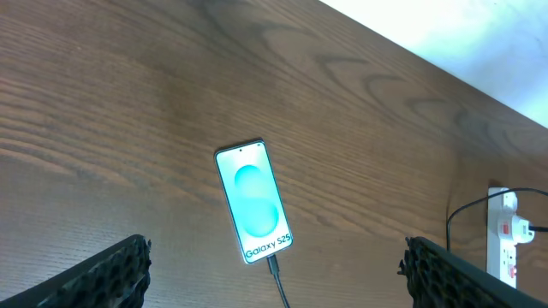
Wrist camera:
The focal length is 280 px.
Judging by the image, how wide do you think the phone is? 6.6cm
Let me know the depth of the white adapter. 51.8cm
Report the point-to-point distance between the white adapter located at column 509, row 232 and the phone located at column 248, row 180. 51.2cm
